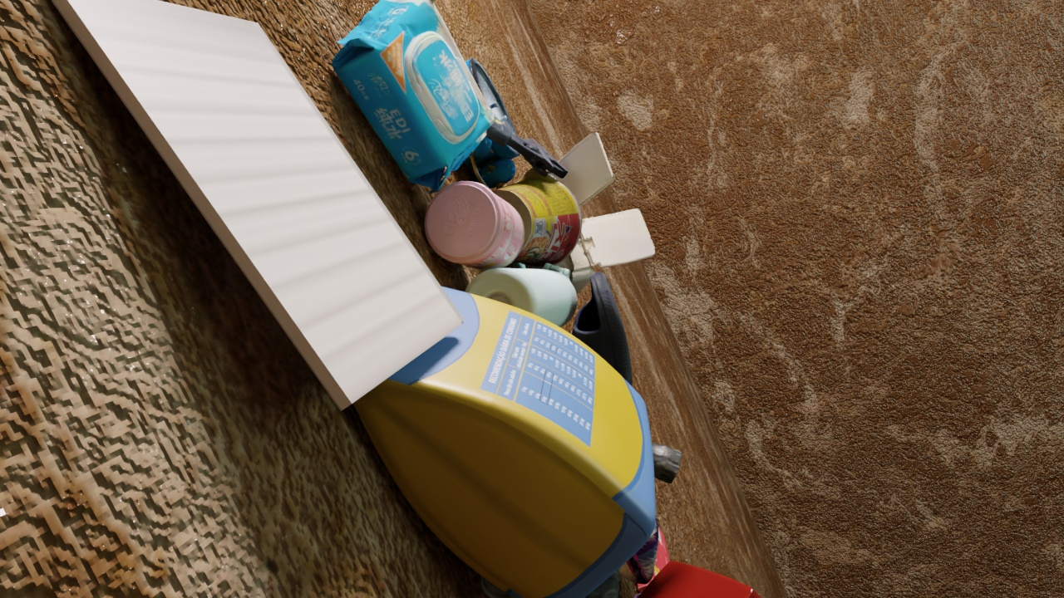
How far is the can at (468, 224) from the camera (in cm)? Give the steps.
Edge pixels: (424, 224), (524, 225)
Physical span parallel to the image plane ≈ 8.5 cm
Span in the image = √((524 - 424)² + (225 - 224)²) = 100 px
Focal length ≈ 760 px
Depth = focal length × physical span / span in the image = 760 × 8.5 / 100 = 64.6 cm
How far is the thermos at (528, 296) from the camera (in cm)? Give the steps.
Edge pixels: (477, 275), (575, 311)
Physical span parallel to the image plane ≈ 9.8 cm
Span in the image = √((575 - 477)² + (311 - 275)²) = 104 px
Depth = focal length × physical span / span in the image = 760 × 9.8 / 104 = 71.6 cm
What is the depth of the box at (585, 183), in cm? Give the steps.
Edge pixels: (587, 134), (647, 258)
Physical span parallel to the image plane ≈ 15.8 cm
Span in the image = √((647 - 587)² + (258 - 134)²) = 138 px
Depth = focal length × physical span / span in the image = 760 × 15.8 / 138 = 87.0 cm
